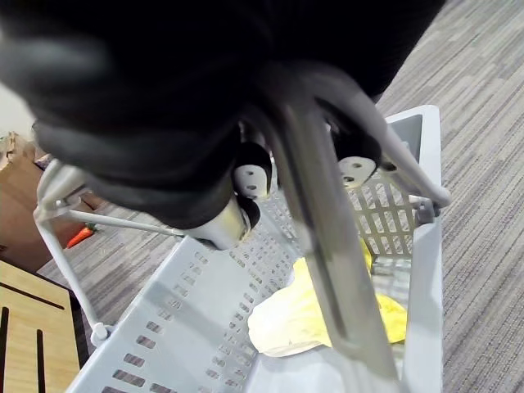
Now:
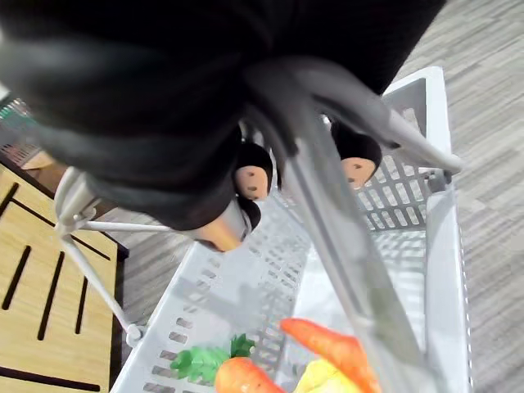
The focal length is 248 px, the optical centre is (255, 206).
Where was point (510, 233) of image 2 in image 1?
[449, 187]
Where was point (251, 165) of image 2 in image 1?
on the gripper
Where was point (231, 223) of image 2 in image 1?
on the gripper
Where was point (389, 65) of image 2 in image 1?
on the gripper
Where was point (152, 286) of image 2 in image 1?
hidden
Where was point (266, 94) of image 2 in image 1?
on the gripper
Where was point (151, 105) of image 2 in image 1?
on the gripper
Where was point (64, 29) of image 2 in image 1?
on the gripper
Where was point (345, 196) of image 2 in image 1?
moved
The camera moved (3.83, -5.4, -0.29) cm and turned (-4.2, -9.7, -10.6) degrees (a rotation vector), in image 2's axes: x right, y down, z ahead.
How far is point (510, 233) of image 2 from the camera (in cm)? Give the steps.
In image 1: (449, 187)
Lens distortion: small
Without the rotation = (449, 187) rotated by (4.2, 9.7, 10.6) degrees = (531, 211)
Disparity in y = 211 − 233 = -22 px
Pixels from centre = 211 − 206 = 5 px
Depth = (focal length × move down − pixels from centre × move ahead) ÷ disparity = (248 × (-5.4) − 5 × (-0.29)) ÷ (-22) = (-1339.2 − (-1.45)) ÷ (-22) = -1337.75 ÷ (-22) = 60.8 cm
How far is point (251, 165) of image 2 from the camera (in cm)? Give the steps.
In image 1: it moves with the camera, so can't triangulate
Depth ≈ 9.1 cm
